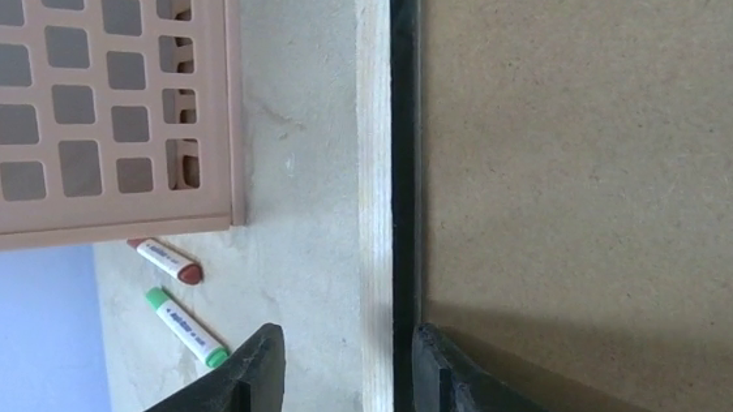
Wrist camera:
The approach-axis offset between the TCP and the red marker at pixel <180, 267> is 0.123 meters.
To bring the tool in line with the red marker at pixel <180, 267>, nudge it left.
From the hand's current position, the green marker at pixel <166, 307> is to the left.
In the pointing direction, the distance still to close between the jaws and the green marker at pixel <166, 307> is 0.128 meters.
